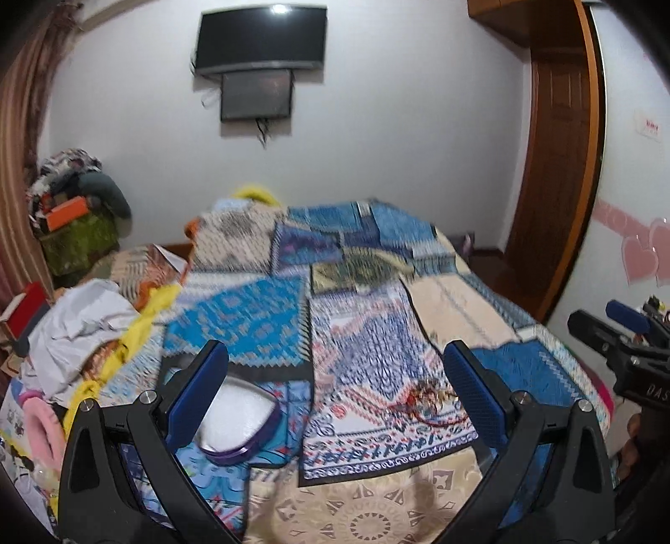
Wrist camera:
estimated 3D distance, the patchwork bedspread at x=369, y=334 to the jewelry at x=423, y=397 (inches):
4
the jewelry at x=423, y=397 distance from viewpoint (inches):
9
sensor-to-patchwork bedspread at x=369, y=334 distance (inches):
13
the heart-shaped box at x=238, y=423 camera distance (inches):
8
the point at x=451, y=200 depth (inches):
69
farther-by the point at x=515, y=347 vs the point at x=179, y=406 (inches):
9
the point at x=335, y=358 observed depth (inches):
13
